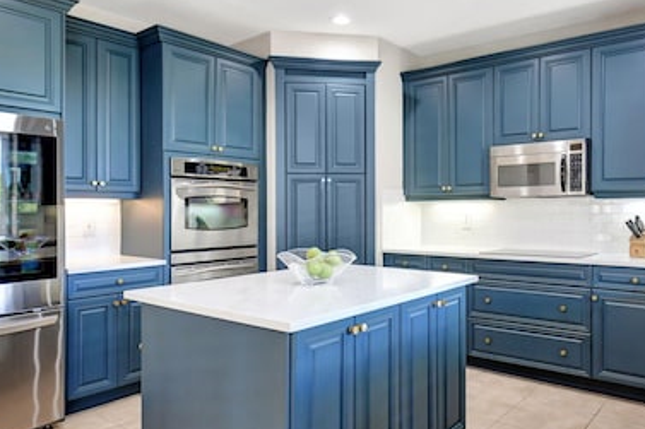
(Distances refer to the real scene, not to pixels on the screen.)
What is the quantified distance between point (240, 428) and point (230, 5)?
300cm

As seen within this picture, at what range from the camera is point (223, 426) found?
186 cm

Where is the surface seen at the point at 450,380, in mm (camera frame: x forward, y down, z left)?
(2446, 822, -641)

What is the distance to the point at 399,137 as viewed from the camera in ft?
15.4

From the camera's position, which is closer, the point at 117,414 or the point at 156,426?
the point at 156,426

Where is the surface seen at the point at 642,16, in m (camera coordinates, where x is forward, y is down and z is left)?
(3.51, -1.44, -2.33)

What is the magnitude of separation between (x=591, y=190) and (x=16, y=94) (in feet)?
12.3

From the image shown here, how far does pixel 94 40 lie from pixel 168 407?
2.72m

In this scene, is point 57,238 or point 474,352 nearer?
point 57,238

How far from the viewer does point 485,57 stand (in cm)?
416

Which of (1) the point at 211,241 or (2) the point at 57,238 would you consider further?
(1) the point at 211,241

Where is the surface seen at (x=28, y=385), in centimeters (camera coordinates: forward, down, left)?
(305, 96, 162)

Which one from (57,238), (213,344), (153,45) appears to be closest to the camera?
(213,344)

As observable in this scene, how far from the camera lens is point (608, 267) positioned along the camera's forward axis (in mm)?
3229

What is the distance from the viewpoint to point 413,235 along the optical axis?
4.85 meters

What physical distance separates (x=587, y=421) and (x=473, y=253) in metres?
1.45

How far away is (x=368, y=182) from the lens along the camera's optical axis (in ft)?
14.3

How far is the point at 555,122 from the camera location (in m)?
3.77

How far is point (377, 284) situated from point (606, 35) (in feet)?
8.81

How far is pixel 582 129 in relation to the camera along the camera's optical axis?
3624 millimetres

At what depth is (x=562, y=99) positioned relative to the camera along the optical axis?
374 cm

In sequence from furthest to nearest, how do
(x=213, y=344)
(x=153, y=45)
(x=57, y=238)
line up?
1. (x=153, y=45)
2. (x=57, y=238)
3. (x=213, y=344)

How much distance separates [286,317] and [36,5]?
2.60m
